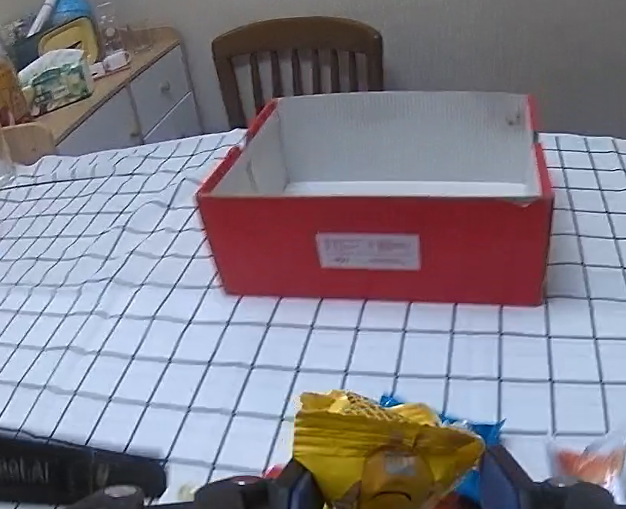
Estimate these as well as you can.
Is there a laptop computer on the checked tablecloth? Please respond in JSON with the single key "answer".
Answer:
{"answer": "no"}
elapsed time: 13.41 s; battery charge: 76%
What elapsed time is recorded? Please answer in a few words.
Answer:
13.41 s
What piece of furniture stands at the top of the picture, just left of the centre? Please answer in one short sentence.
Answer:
It is a wooden chair with a slatted back.
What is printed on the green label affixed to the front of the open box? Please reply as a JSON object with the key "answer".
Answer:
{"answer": "The label on the front of the box is white rather than green, and its small print is not legible."}
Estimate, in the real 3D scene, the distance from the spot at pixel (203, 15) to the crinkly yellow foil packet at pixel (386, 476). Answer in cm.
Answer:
138 cm
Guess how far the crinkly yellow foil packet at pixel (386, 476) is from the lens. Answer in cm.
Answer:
12 cm
